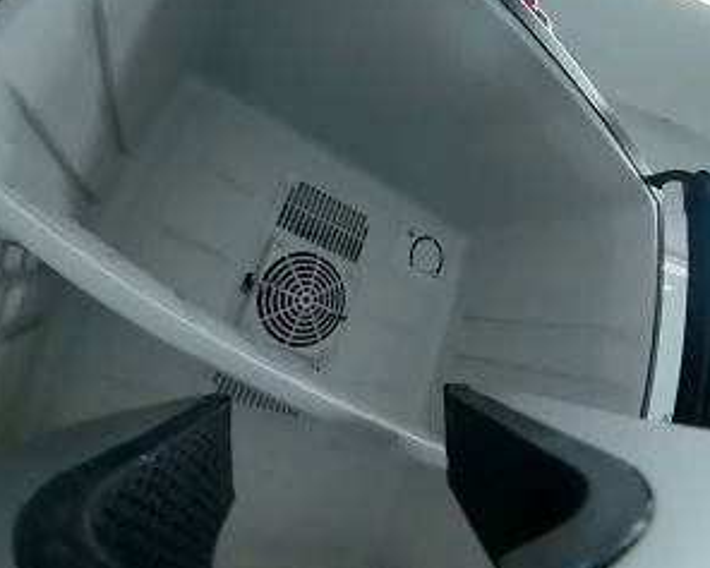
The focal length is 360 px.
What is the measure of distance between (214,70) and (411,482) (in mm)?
410

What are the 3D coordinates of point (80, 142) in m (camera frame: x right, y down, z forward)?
(-0.116, -0.055, 0.120)

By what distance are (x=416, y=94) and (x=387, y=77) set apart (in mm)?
22

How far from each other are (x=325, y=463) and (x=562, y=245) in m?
0.281

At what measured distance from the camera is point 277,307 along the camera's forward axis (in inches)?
11.20

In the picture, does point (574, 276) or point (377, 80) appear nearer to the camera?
point (377, 80)

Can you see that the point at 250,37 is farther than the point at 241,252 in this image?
No

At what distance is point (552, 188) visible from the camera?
0.863 ft

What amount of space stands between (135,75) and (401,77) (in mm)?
153

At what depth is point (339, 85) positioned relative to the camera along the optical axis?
22.1 cm

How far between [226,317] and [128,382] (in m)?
0.084

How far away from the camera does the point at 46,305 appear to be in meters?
0.172

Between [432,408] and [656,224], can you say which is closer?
[656,224]

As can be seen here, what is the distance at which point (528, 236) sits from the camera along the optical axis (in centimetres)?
32.9

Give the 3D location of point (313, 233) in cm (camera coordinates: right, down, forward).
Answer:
(-3.6, -4.2, 30.4)

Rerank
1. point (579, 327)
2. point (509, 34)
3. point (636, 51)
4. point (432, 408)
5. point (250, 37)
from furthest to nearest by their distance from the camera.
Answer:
1. point (636, 51)
2. point (432, 408)
3. point (579, 327)
4. point (250, 37)
5. point (509, 34)

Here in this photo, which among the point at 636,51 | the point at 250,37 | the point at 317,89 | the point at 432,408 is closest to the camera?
the point at 250,37

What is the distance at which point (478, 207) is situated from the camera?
33.2 centimetres

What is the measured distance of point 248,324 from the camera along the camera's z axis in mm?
275

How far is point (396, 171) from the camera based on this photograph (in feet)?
1.031

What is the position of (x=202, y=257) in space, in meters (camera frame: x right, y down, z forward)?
(-0.114, -0.017, 0.257)

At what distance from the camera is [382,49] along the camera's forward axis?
17.9cm

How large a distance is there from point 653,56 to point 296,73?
2.703m
